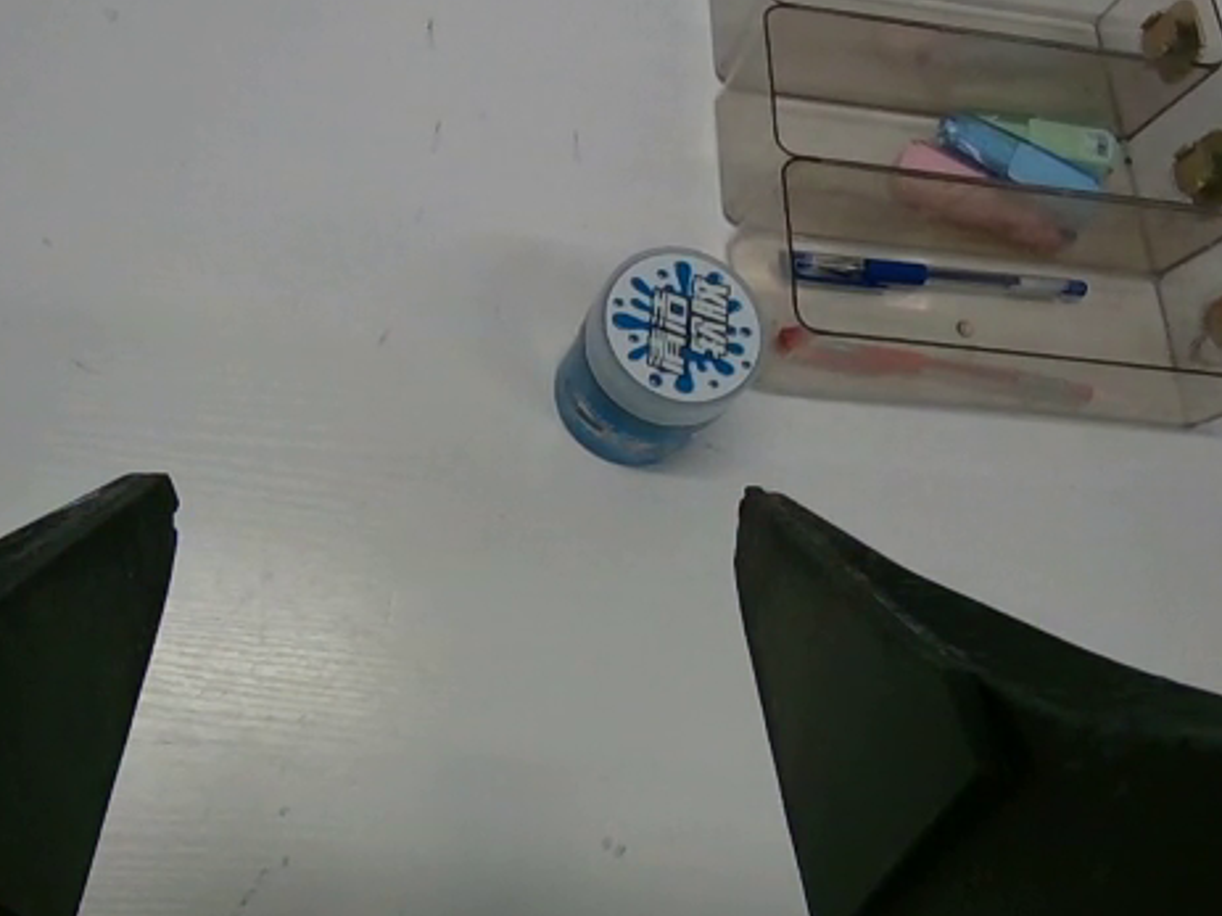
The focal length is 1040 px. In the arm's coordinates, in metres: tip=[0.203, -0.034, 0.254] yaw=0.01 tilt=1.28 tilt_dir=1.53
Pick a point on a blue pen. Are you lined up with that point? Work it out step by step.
Blue pen: pixel (816, 267)
Where the gripper would land, going straight down: (352, 693)
Gap right in the image ~ 0.195 m
Gap up in the image ~ 0.189 m
Image right, in the arm's axes = (cos(yaw), sin(yaw)) = (cos(0.01), sin(0.01)) = (1.000, 0.010)
Image up, in the arm's axes = (-sin(yaw), cos(yaw)) = (-0.010, 1.000)
Move = gap right * image right + gap up * image up = 0.195 * (1.000, 0.010) + 0.189 * (-0.010, 1.000) = (0.193, 0.191) m
New position = tip + move = (0.203, -0.034) + (0.193, 0.191) = (0.396, 0.157) m
Length of the move = sqrt(0.193**2 + 0.191**2) = 0.272 m
Lined up (within 0.02 m)? 0.272 >= 0.02, so no
